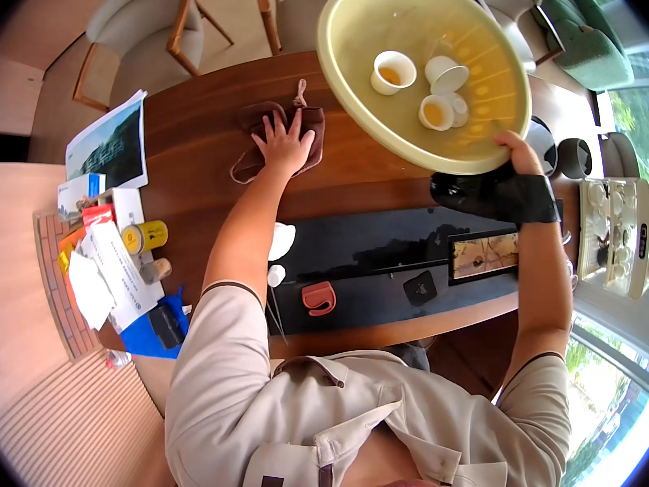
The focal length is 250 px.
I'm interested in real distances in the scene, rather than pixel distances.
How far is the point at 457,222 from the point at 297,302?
15.82 inches

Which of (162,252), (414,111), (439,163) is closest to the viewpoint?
(439,163)

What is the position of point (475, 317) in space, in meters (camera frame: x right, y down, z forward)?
(0.441, 0.218, 0.613)

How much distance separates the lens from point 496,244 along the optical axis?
0.524 m

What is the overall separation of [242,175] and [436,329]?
626mm

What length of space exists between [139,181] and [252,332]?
1.831 feet

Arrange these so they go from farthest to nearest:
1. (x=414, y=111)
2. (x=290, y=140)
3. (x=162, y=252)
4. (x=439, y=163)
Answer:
(x=162, y=252), (x=290, y=140), (x=414, y=111), (x=439, y=163)

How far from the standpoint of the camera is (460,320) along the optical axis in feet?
2.008

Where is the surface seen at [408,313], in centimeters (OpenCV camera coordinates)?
(19.8, 16.4, 55.0)

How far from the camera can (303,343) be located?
1.825 ft

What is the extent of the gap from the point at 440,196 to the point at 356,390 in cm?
34.0

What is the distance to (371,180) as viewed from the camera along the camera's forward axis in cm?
54.9

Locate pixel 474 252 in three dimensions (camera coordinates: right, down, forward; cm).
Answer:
(36.1, 2.3, 52.7)

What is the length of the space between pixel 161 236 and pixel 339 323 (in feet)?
1.564

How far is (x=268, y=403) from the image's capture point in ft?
0.575

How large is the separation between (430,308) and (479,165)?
0.385 meters

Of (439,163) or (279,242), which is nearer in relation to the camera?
(439,163)

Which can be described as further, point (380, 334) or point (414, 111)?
point (380, 334)

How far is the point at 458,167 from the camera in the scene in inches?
10.70

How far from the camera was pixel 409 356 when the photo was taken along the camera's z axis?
633 mm

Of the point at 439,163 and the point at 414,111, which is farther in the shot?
the point at 414,111

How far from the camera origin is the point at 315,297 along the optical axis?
1.728 ft

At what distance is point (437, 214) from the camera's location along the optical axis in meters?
0.513
